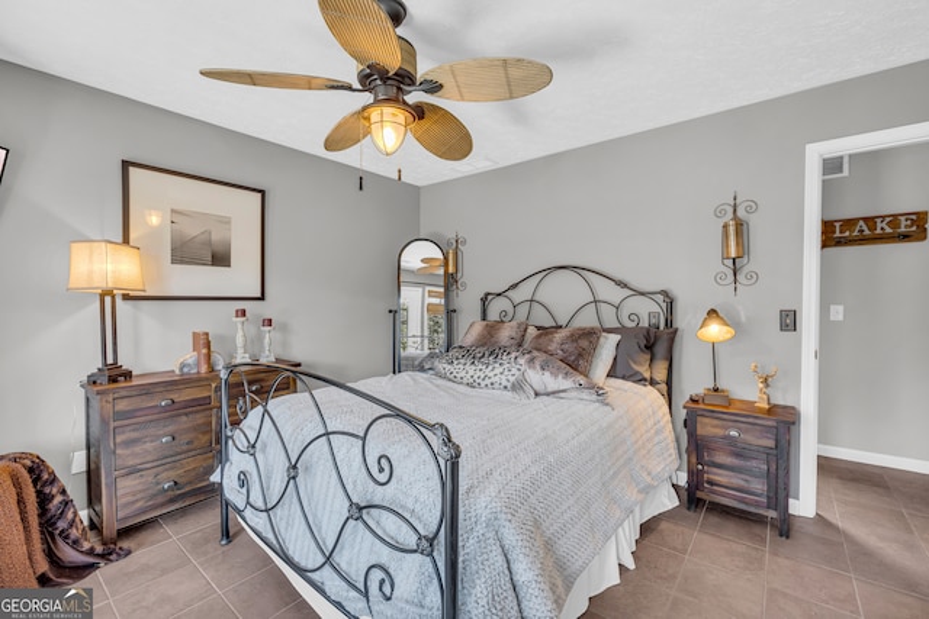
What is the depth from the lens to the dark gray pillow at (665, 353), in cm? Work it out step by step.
Opposite edges: (666, 328), (656, 385)
True size across the view ≈ 38.8 cm
Apparent size = √((666 − 656)² + (385 − 328)²) = 58 px
Focal length ≈ 420 px
Depth = focal length × true size / apparent size = 420 × 38.8 / 58 = 281.0 cm
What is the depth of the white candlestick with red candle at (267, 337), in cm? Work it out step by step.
Opposite edges: (267, 317), (267, 362)
True size across the view ≈ 33.4 cm
Apparent size = 362 − 317 = 45 px
Depth = focal length × true size / apparent size = 420 × 33.4 / 45 = 311.7 cm
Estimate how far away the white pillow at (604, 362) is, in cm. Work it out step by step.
Opposite edges: (614, 333), (596, 385)
True size across the view ≈ 36.2 cm
Apparent size = √((614 − 596)² + (385 − 333)²) = 55 px
Depth = focal length × true size / apparent size = 420 × 36.2 / 55 = 276.4 cm
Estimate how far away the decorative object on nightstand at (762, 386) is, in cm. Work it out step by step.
Opposite edges: (774, 367), (765, 409)
True size across the view ≈ 25.3 cm
Apparent size = √((774 − 765)² + (409 − 367)²) = 43 px
Depth = focal length × true size / apparent size = 420 × 25.3 / 43 = 247.1 cm
